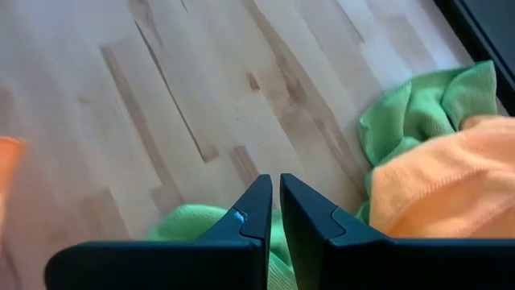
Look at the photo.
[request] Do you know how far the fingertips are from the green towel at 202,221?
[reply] approx. 14.6 centimetres
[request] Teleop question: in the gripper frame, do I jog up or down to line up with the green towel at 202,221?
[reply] down
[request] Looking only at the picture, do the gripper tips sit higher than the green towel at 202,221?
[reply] yes
